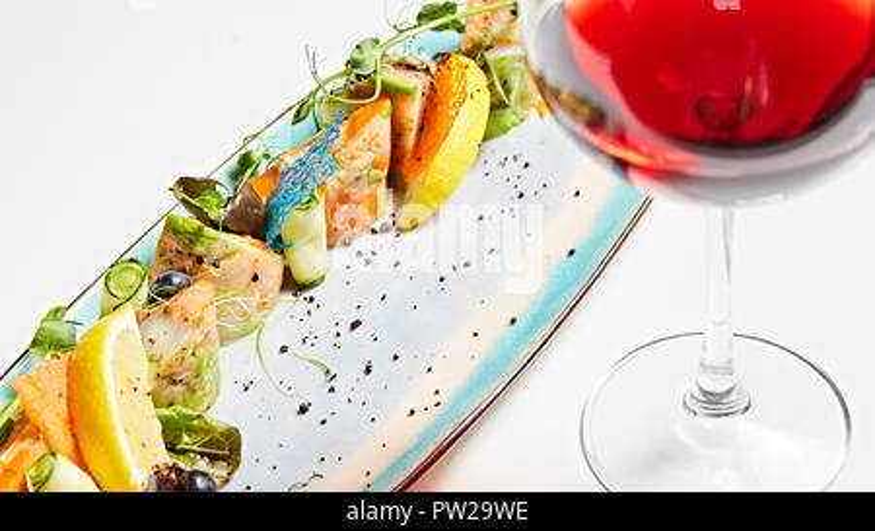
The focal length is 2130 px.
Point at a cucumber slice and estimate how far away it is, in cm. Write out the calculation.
Pixel: (308, 242)
Endpoints: (306, 286), (314, 193)
Apparent span = √((314 − 306)² + (286 − 193)²) = 93 px
True span ≈ 3.0 cm
Depth = focal length × true span / apparent span = 2130 × 3.0 / 93 = 68.7 cm
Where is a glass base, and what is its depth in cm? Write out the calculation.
Pixel: (714, 444)
Endpoints: (582, 421), (850, 424)
Apparent span = √((850 − 582)² + (424 − 421)²) = 268 px
True span ≈ 8.1 cm
Depth = focal length × true span / apparent span = 2130 × 8.1 / 268 = 64.4 cm
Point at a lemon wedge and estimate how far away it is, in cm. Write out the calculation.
Pixel: (115, 405)
Endpoints: (105, 318), (125, 491)
Apparent span = √((125 − 105)² + (491 − 318)²) = 174 px
True span ≈ 5.1 cm
Depth = focal length × true span / apparent span = 2130 × 5.1 / 174 = 62.4 cm
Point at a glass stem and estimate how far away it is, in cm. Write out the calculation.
Pixel: (718, 329)
Endpoints: (716, 415), (720, 209)
Apparent span = √((720 − 716)² + (415 − 209)²) = 206 px
True span ≈ 6.1 cm
Depth = focal length × true span / apparent span = 2130 × 6.1 / 206 = 63.1 cm
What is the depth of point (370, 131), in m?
0.71
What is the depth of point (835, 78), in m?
0.55
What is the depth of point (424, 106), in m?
0.73
